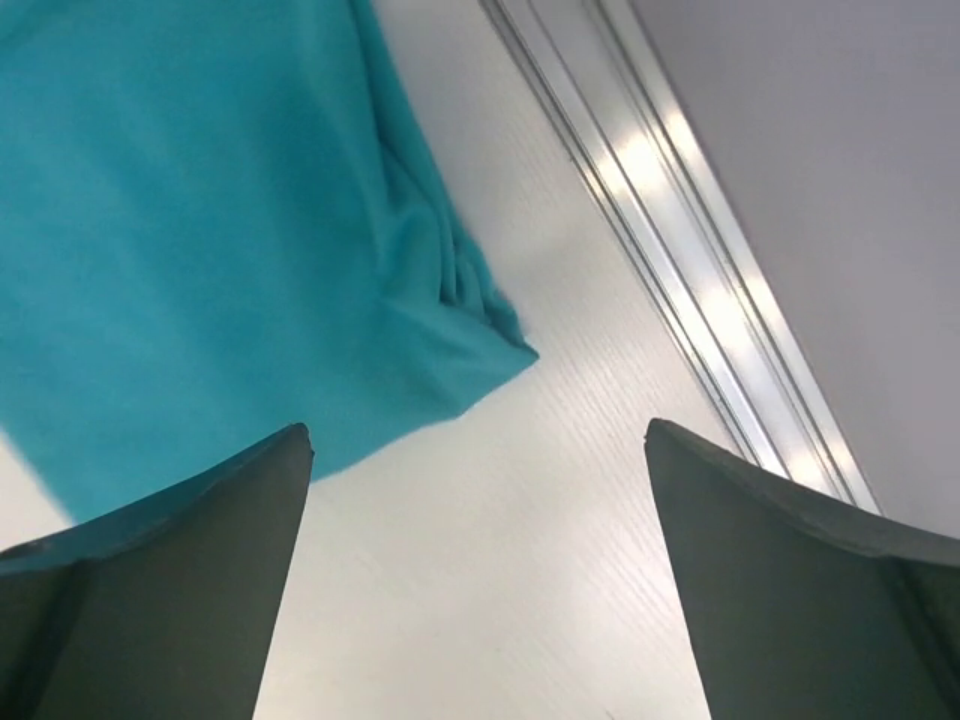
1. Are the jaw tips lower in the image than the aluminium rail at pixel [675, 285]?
yes
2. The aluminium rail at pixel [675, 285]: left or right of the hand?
right
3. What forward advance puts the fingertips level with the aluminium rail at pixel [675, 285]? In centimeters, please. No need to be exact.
11
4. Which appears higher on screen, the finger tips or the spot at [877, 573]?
the finger tips
